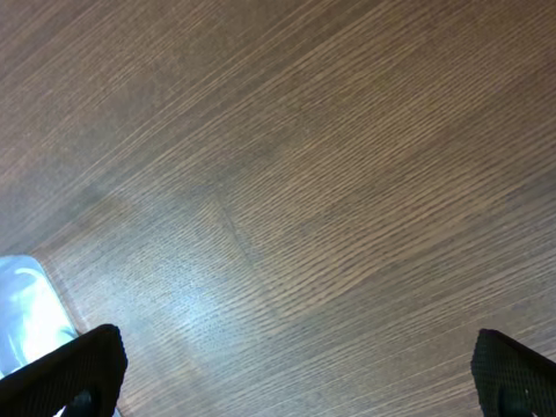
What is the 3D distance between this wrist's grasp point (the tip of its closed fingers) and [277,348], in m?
0.168

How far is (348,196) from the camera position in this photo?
234 millimetres

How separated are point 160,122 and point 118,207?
0.071m

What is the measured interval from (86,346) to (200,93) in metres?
0.210

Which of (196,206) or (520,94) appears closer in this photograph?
(520,94)

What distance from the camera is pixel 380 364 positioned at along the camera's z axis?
232 mm

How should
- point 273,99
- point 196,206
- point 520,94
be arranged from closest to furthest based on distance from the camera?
point 520,94 → point 273,99 → point 196,206

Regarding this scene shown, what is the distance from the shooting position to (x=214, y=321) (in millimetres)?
265

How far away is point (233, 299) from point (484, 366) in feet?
0.632

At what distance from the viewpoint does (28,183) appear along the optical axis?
310mm

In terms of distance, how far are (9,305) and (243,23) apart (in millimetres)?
291

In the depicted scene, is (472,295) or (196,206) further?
(196,206)

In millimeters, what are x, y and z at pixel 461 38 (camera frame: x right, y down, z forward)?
(106, -98, 210)

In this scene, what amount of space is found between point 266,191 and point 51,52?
0.677ft

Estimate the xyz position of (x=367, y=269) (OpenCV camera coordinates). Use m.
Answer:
(0.056, 0.038, 0.232)

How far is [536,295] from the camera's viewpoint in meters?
0.204

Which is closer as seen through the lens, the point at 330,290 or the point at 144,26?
the point at 330,290

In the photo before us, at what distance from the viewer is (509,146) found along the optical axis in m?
0.205

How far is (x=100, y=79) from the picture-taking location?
0.285 meters

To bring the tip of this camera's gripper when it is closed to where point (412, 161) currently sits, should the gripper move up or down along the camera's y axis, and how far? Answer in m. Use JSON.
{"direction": "up", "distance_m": 0.063}

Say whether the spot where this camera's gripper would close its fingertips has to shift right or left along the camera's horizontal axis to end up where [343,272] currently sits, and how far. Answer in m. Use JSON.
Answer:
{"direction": "right", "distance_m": 0.037}

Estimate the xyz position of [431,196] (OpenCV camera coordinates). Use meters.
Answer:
(0.091, -0.007, 0.219)

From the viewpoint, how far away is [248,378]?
10.22 inches

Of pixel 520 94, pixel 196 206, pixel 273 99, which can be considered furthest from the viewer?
pixel 196 206

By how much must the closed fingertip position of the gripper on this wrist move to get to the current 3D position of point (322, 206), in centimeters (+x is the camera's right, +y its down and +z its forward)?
(2.4, -3.6, 14.4)

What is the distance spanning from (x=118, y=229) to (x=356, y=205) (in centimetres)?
17.7

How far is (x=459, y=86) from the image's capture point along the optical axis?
21.1 cm
